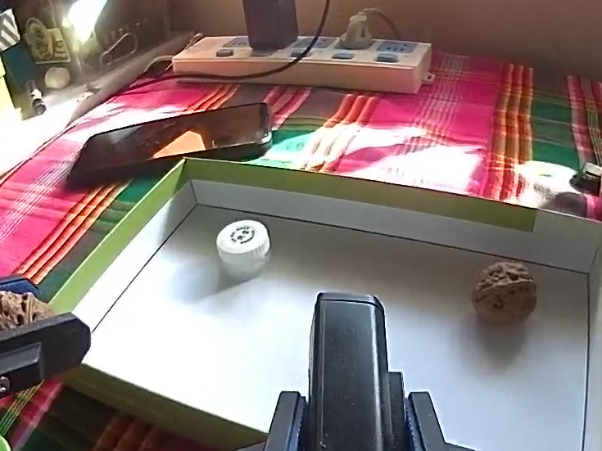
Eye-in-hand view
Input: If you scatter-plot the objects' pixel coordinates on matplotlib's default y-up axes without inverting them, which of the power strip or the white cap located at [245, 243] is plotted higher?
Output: the white cap
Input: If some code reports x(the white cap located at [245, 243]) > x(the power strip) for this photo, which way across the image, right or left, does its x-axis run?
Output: left
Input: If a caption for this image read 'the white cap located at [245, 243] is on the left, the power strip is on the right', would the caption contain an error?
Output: no
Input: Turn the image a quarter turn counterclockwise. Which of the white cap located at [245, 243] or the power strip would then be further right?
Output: the white cap
